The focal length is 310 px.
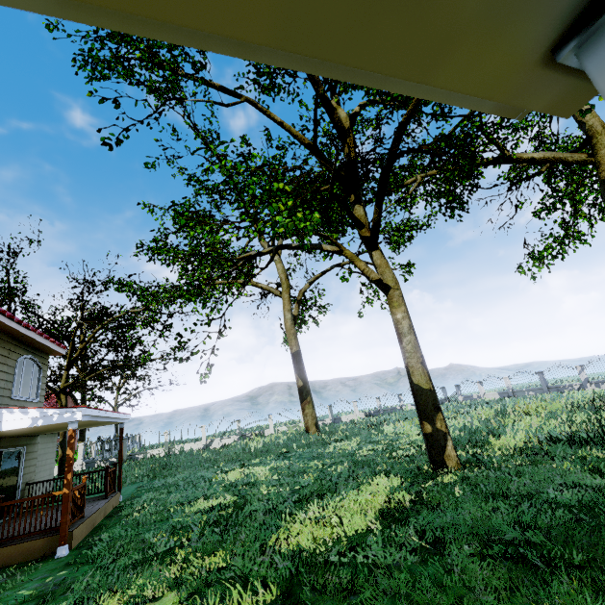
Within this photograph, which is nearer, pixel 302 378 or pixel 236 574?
pixel 236 574

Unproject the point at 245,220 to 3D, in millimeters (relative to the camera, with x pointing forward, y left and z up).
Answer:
(9334, 1723, 2473)

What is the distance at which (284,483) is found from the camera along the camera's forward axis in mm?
10595

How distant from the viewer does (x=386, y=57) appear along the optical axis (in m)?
0.57

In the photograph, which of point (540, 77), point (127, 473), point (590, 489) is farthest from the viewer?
point (127, 473)

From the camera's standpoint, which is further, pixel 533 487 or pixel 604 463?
pixel 604 463

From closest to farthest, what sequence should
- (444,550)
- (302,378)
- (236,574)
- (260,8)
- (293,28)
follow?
(260,8)
(293,28)
(444,550)
(236,574)
(302,378)

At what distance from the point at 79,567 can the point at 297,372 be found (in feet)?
61.8

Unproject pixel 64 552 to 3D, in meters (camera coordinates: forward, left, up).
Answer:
(6.95, 5.38, -5.68)

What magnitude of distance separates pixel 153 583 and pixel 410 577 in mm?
3816

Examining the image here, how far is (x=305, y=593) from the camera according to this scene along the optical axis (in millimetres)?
3936

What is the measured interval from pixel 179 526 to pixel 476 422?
51.6 feet

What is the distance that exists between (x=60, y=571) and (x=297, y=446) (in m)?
13.8

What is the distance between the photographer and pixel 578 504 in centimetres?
525

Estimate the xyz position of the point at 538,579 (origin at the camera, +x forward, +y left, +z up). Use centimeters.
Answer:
(346, -264, -310)

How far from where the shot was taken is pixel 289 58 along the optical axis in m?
0.66

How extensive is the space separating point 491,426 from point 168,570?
41.9 feet

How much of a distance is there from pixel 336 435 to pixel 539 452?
1349 cm

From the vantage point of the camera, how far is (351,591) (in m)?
3.98

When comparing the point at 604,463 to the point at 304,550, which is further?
the point at 604,463

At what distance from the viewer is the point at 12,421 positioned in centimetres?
745

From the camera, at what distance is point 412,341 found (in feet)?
33.9

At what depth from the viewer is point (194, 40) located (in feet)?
1.98
